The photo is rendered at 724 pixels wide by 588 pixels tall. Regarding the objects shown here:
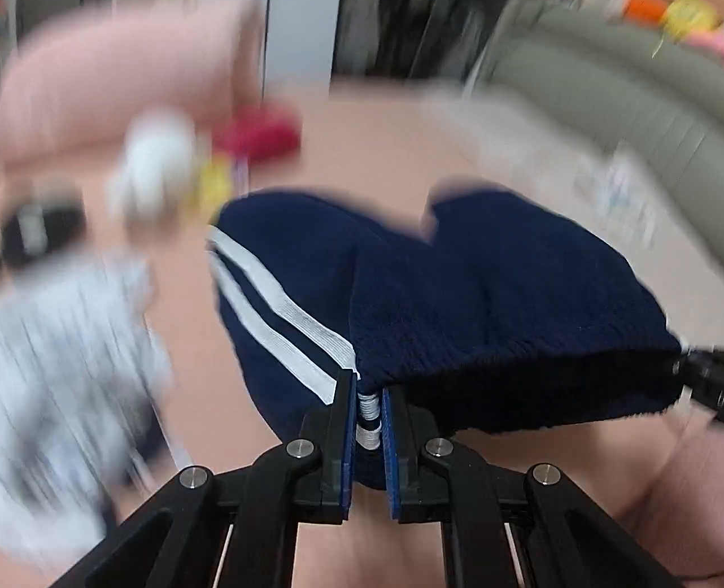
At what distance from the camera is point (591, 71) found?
78.6 cm

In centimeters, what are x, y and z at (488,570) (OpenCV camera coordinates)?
(2.0, 4.5, 4.0)

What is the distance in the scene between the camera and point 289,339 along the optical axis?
138 mm

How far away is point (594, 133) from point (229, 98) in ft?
3.451

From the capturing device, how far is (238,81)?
27.65 inches

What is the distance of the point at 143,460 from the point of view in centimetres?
23.4

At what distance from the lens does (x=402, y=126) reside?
33.67 inches

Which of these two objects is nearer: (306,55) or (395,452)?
(395,452)

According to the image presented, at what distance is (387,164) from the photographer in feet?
2.198

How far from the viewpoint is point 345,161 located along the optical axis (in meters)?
0.661

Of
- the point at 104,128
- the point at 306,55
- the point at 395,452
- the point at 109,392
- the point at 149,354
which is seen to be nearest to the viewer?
the point at 395,452

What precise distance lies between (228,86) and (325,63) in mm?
1386

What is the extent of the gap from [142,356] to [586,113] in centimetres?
126.0

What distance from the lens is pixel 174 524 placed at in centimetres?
4.9

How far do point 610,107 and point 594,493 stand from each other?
1.058 meters

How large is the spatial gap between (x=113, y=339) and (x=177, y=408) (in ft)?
0.292

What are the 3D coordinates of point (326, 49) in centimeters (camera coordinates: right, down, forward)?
(-21.1, -140.8, 164.8)

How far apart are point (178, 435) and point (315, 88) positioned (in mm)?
1150

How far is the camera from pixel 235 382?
31.6cm

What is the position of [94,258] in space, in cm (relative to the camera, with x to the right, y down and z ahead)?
(-37.1, -4.8, 37.8)

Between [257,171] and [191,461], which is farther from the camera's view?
[257,171]

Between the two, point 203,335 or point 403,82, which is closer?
point 203,335

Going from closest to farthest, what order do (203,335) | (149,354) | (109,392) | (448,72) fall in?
(109,392) → (149,354) → (203,335) → (448,72)
